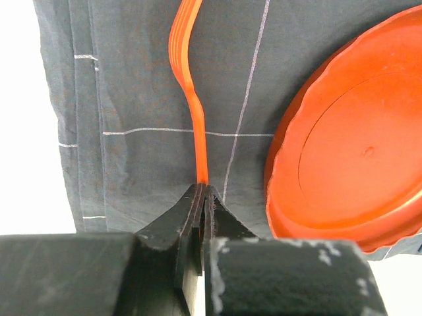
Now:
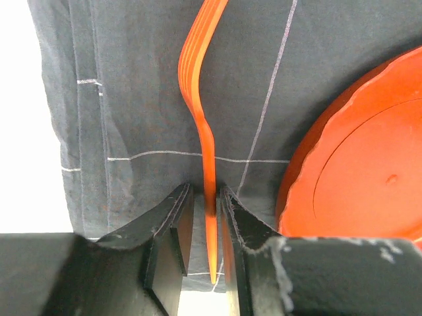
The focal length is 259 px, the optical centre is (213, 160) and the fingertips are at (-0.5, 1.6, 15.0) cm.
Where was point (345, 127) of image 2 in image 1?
[323, 101]
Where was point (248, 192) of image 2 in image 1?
[238, 167]
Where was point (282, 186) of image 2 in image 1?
[268, 161]
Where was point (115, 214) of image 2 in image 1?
[110, 192]
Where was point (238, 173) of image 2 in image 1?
[228, 148]
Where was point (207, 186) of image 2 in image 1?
[199, 163]
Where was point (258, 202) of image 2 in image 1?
[248, 176]
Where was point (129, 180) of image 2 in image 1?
[124, 156]
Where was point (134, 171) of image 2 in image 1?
[128, 147]
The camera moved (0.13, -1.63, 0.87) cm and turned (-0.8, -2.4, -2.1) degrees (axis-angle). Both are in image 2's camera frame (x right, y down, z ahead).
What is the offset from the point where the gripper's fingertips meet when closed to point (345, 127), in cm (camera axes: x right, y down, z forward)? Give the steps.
Same point in image 1: (323, 101)
Lens distortion: small
Corrected for the turn = (323, 101) rotated by (0.8, 2.4, 2.1) degrees = (339, 100)
Disparity in y = 100 − 127 = -27 px
Pixels from centre = 100 − 160 = -60 px
Depth = (focal length × move down − pixels from centre × move ahead) ÷ disparity = (259 × (-1.63) − (-60) × 0.87) ÷ (-27) = (-422.17 − (-52.2)) ÷ (-27) = -369.97 ÷ (-27) = 13.7 cm
Right of the camera = (x − centre x) × depth ÷ focal length = (345 − 213) × 13.7 ÷ 259 = 7.0 cm
Down from the camera = (y − centre y) × depth ÷ focal length = (127 − 160) × 13.7 ÷ 259 = -1.7 cm
Offset = (right, down, depth) − fingertips = (7.0, -1.7, 13.7) − (-0.5, 1.6, 15.0) = (7.5, -3.3, -1.3) cm
Would the fingertips close on that exact spot? no
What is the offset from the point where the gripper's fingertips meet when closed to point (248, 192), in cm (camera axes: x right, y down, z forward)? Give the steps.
Same point in image 1: (238, 167)
Lens distortion: small
Corrected for the turn = (238, 167) rotated by (0.8, 2.4, 2.1) degrees = (249, 165)
Disparity in y = 165 − 192 = -27 px
Pixels from centre = 165 − 160 = 5 px
Depth = (focal length × move down − pixels from centre × move ahead) ÷ disparity = (259 × (-1.63) − 5 × 0.87) ÷ (-27) = (-422.17 − 4.35) ÷ (-27) = -426.52 ÷ (-27) = 15.8 cm
Right of the camera = (x − centre x) × depth ÷ focal length = (248 − 213) × 15.8 ÷ 259 = 2.1 cm
Down from the camera = (y − centre y) × depth ÷ focal length = (192 − 160) × 15.8 ÷ 259 = 2.0 cm
Offset = (right, down, depth) − fingertips = (2.1, 2.0, 15.8) − (-0.5, 1.6, 15.0) = (2.6, 0.4, 0.8) cm
Would the fingertips close on that exact spot? maybe
